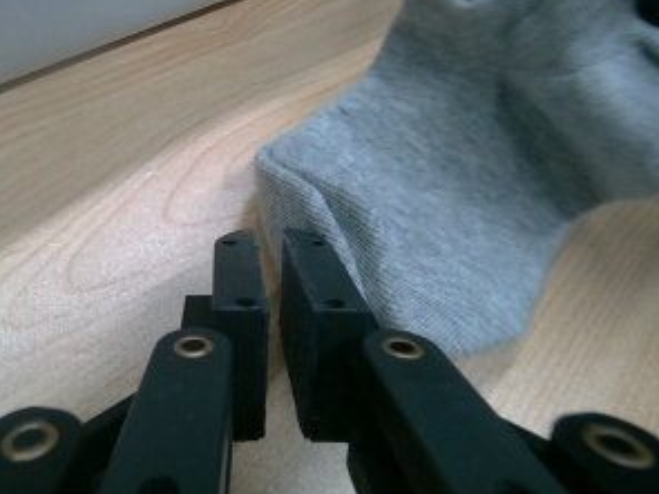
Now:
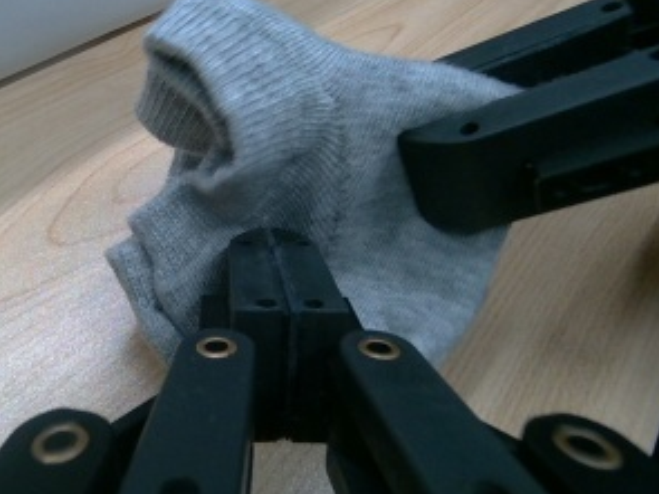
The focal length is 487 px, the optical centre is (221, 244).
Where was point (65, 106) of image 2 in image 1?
[171, 79]
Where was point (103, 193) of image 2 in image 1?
[216, 175]
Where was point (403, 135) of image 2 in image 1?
moved
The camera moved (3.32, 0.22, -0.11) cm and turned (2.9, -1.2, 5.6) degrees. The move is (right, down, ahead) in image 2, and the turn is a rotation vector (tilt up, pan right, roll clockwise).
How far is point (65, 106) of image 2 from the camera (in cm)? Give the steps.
In image 1: (171, 79)
Lens distortion: small
Without the rotation = (171, 79) rotated by (-2.9, 1.2, -5.6) degrees = (168, 111)
Disparity in x = 168 - 65 = 103 px
Pixels from centre = 168 - 221 = -53 px
Depth = (focal length × move right - pixels from centre × move ahead) / disparity = (487 × 3.32 - (-53) × (-0.11)) / 103 = (1616.84 - 5.83) / 103 = 1611.01 / 103 = 15.6 cm
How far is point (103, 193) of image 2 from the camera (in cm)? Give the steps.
In image 1: (216, 175)
Lens distortion: small
Without the rotation = (216, 175) rotated by (-2.9, 1.2, -5.6) degrees = (221, 200)
Disparity in x = 221 - 103 = 118 px
Pixels from centre = 221 - 221 = 0 px
Depth = (focal length × move right - pixels from centre × move ahead) / disparity = (487 × 3.32 - 0 × (-0.11)) / 118 = (1616.84 - 0) / 118 = 1616.84 / 118 = 13.7 cm
